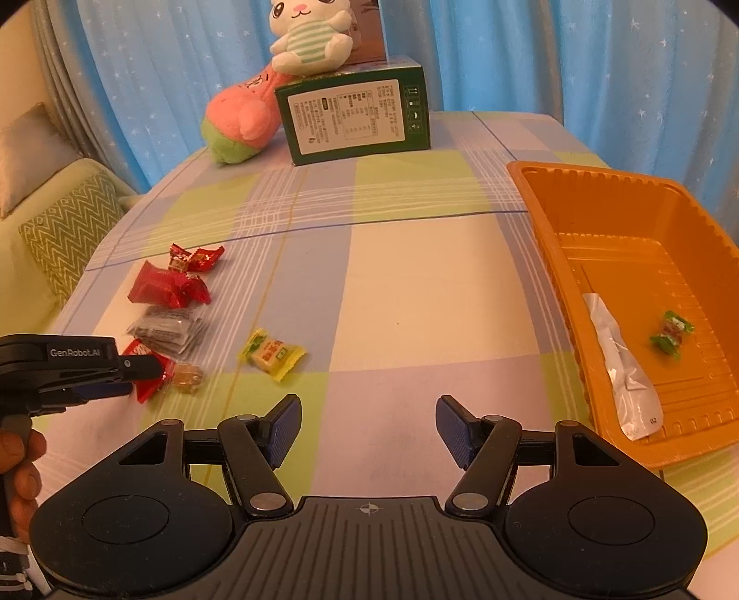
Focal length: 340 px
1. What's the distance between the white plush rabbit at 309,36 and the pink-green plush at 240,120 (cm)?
17.7 cm.
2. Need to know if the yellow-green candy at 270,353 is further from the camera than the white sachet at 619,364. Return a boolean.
True
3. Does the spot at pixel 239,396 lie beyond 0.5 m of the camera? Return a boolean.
False
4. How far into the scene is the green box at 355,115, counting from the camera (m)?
0.423 m.
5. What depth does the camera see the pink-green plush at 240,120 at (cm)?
46.1 cm.
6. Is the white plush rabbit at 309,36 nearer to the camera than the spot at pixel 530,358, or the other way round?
The spot at pixel 530,358.
